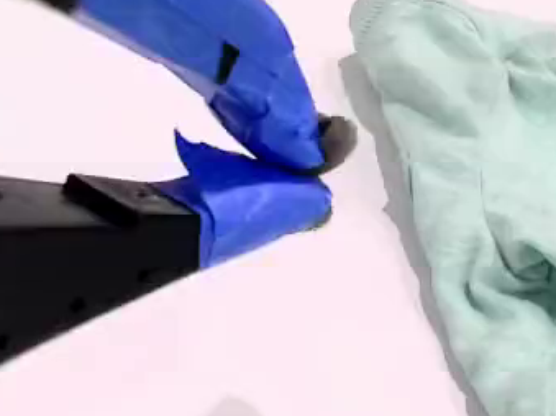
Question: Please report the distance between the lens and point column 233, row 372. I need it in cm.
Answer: ~15.7 cm

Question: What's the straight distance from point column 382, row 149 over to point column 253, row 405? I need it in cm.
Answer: ~10.7 cm

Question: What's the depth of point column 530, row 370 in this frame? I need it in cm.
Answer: ~13.4 cm

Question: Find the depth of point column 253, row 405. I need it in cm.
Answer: ~14.9 cm

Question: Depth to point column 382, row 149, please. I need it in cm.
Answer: ~22.5 cm

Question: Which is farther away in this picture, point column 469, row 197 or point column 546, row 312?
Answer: point column 469, row 197

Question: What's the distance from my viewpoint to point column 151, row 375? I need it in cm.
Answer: ~16.0 cm

